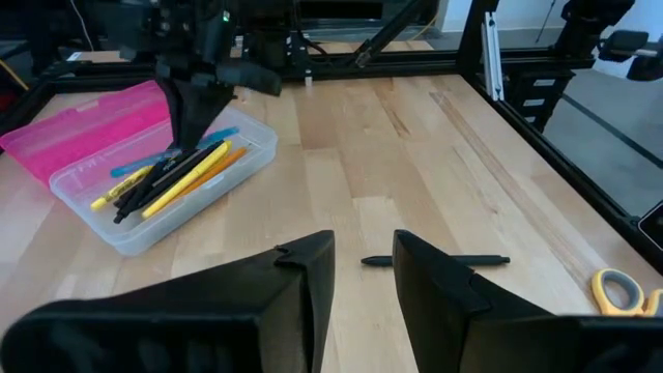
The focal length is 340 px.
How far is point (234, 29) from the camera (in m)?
0.322
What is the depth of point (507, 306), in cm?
6.0
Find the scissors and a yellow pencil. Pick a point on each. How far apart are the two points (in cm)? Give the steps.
Scissors: at (634, 307), depth ≈ 29.2 cm
Yellow pencil: at (218, 154), depth ≈ 41.4 cm
Offset in the image plane ≈ 43.3 cm
Depth offset = 41.4 − 29.2 = 12.2 cm
Straight-line distance = √(offset in the image plane² + depth offset²) = √(43.3² + 12.2²) = 45.0 cm
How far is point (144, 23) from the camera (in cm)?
26.8
